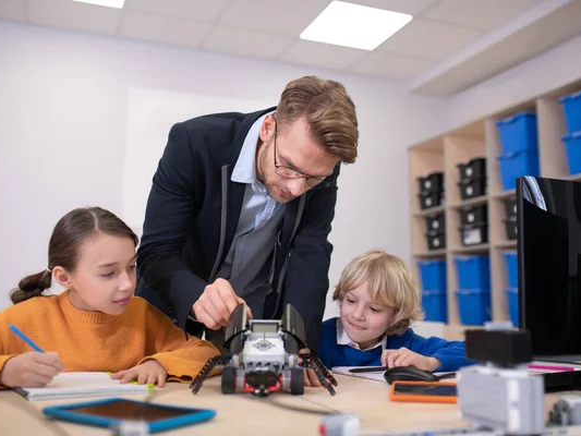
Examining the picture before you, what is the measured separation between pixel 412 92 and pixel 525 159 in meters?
1.57

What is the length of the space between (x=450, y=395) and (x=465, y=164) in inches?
131

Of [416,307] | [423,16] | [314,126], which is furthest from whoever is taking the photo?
[423,16]

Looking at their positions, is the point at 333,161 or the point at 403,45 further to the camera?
the point at 403,45

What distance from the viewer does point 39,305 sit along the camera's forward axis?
133 cm

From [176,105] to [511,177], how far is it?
2.31 meters

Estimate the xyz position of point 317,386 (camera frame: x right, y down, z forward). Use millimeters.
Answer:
(49, 300, 1049)

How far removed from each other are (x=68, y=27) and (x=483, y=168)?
2.91 meters

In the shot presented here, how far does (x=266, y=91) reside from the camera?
14.5 feet

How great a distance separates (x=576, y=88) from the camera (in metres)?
3.26

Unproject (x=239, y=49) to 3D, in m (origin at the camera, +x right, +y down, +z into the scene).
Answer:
(-0.37, -1.21, 4.23)

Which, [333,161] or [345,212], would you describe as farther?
[345,212]

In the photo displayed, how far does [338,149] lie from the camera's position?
1231mm

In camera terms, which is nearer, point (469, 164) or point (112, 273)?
point (112, 273)

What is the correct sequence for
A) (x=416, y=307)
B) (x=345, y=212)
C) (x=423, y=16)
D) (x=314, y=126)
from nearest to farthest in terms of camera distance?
1. (x=314, y=126)
2. (x=416, y=307)
3. (x=423, y=16)
4. (x=345, y=212)

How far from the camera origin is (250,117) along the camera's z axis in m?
1.52

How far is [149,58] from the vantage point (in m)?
4.15

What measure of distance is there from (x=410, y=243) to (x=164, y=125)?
6.80 ft

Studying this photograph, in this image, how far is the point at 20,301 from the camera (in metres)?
1.37

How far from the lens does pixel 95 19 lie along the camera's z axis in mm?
3792

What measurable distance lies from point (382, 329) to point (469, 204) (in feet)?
8.16

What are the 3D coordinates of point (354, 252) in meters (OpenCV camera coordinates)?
(0.49, 0.26, 4.52)

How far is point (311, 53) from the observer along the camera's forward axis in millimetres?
4304
